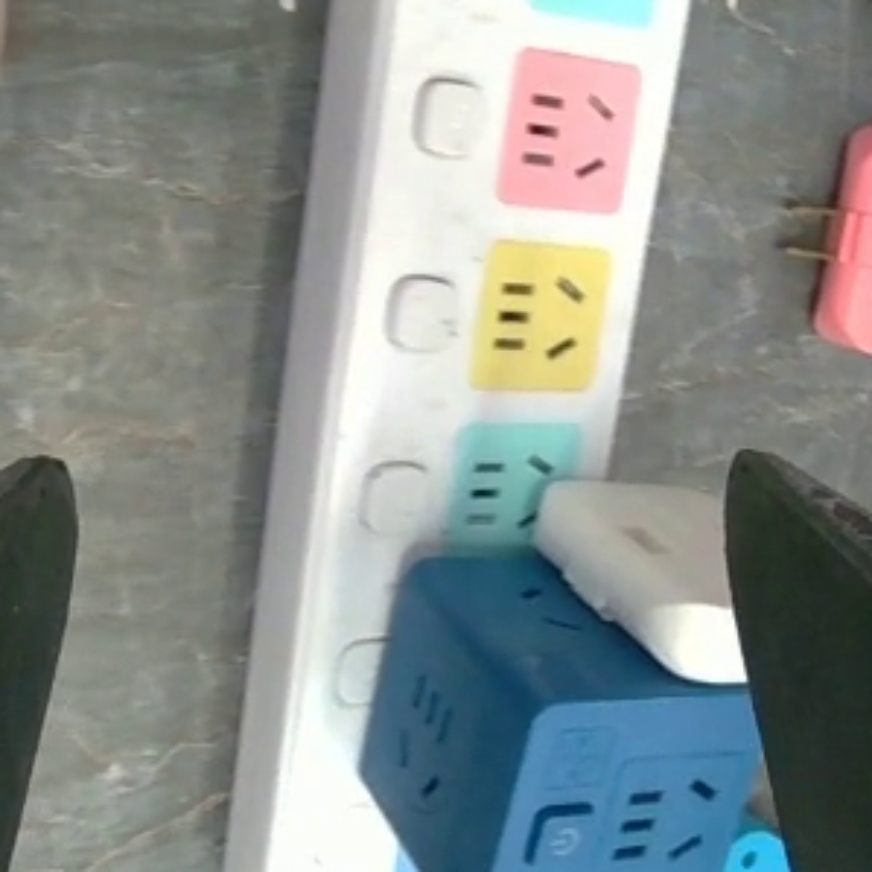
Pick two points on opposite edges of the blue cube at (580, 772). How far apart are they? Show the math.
Real size ≈ 8.1 cm
Opposite edges: (367, 726), (741, 808)
Size in pixels = sqrt((741 - 367)^2 + (808 - 726)^2) = 383 px
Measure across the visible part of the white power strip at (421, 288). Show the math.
Real size ≈ 8.0 cm
Opposite edges: (297, 272), (632, 317)
Size in pixels = sqrt((632 - 297)^2 + (317 - 272)^2) = 338 px
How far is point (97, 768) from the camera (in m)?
0.293
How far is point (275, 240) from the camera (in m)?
0.285
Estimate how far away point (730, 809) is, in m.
0.258
